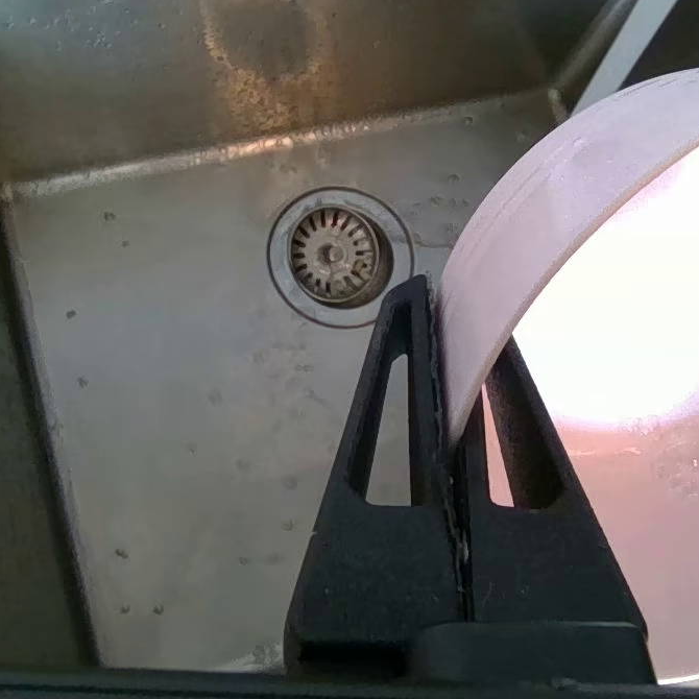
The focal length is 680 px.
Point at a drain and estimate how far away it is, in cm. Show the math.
Pixel: (338, 243)
Edge pixels: (293, 308), (380, 201)
Size in the image = √((380 - 293)² + (308 - 201)²) = 138 px
Real size ≈ 11.7 cm
Depth = focal length · real size / size in the image = 680 · 11.7 / 138 = 57.7 cm
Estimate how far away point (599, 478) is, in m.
0.178
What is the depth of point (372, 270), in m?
0.551
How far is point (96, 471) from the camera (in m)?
0.476
